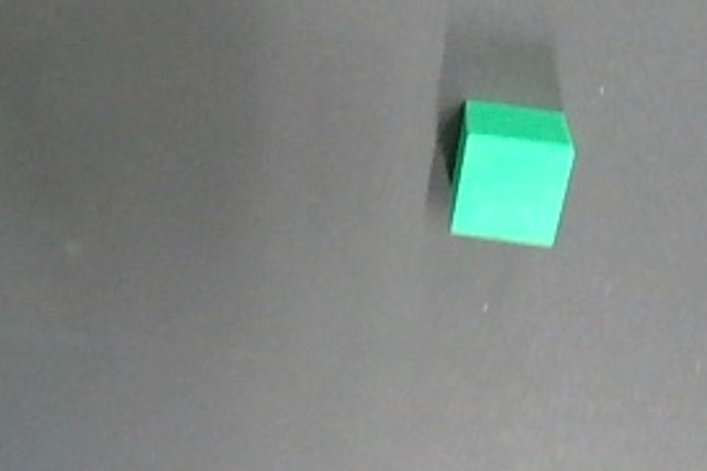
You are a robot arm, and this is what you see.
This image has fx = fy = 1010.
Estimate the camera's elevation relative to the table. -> The camera is at 33.5 cm.
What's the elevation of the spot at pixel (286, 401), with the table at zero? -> Its height is 0.0 cm.
